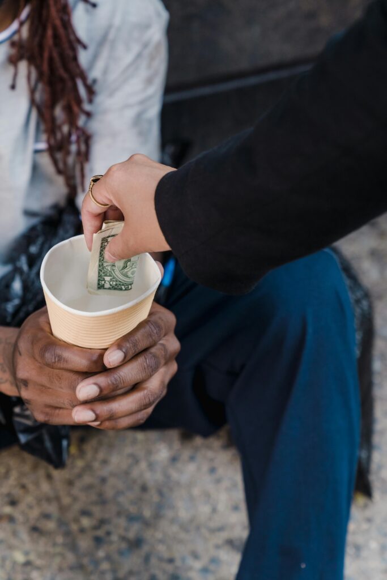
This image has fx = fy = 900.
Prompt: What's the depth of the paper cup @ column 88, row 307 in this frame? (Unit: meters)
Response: Approximately 0.76 m.

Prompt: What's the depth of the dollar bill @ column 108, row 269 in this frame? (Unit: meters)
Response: Approximately 0.71 m.

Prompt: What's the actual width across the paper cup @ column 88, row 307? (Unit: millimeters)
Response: 89 mm

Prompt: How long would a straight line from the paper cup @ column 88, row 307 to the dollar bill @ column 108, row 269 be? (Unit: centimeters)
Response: 7 cm or so.

